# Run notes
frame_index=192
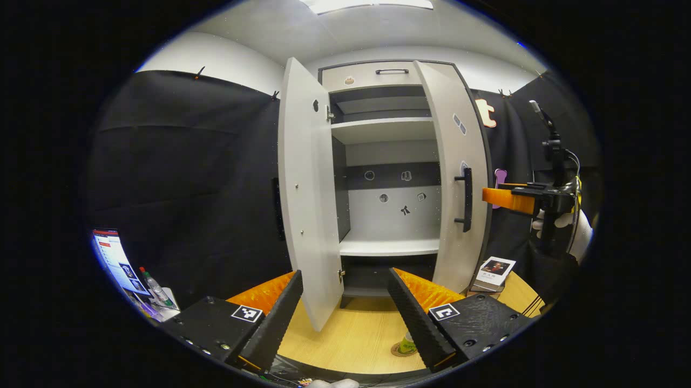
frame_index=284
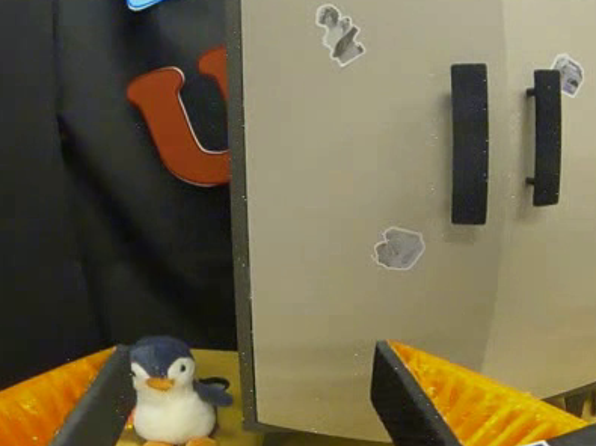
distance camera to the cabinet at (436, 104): 16 inches.
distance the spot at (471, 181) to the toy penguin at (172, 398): 21 inches.
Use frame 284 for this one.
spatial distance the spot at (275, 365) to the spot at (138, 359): 9 inches.
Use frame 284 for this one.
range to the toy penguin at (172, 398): 26 inches.
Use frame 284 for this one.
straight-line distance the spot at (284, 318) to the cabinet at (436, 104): 11 inches.
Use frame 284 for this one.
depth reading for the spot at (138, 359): 25 inches.
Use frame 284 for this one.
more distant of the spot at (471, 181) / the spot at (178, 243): The spot at (178, 243).
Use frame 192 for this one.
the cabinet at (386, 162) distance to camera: 28 inches.
